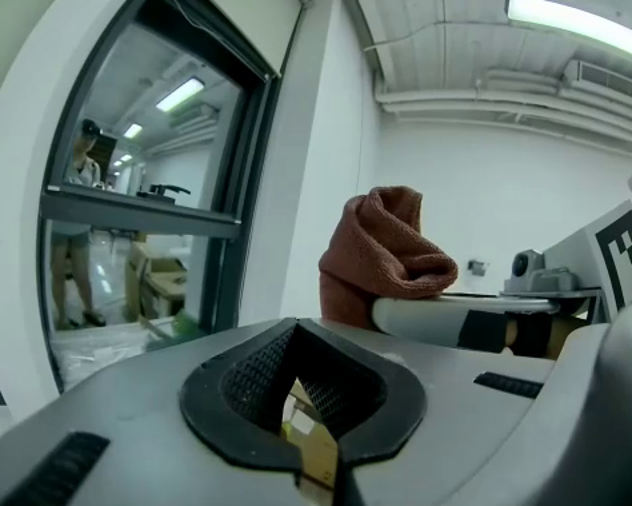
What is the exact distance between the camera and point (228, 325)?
35.71 inches

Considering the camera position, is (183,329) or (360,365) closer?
(360,365)

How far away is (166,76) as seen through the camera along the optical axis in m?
1.497

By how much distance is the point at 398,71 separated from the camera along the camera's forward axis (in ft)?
4.977

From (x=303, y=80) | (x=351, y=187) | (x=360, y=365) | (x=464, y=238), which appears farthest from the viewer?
(x=464, y=238)

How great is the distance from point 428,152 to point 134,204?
7.937 feet

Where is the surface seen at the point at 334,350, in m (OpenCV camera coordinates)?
(0.008, 0.042, 0.085)

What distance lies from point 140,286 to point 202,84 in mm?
2264

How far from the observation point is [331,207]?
41.23 inches

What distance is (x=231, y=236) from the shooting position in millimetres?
851

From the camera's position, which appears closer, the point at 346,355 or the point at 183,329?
the point at 346,355

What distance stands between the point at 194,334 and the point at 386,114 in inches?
107.90

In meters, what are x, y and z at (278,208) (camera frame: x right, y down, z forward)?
(-0.158, -0.183, 0.816)

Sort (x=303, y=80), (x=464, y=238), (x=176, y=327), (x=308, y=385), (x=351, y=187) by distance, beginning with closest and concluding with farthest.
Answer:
(x=308, y=385) → (x=303, y=80) → (x=176, y=327) → (x=351, y=187) → (x=464, y=238)

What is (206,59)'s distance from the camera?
1.954 feet

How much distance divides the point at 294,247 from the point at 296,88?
758 millimetres

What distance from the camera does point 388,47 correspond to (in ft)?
3.703

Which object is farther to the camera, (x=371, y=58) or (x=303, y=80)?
(x=371, y=58)

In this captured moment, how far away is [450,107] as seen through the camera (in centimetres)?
149.1

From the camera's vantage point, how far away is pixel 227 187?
84.8cm

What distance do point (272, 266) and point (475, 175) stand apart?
7.050 ft

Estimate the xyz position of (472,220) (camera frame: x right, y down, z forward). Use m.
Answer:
(1.527, -0.261, 1.722)

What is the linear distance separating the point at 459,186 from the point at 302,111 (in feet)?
5.913
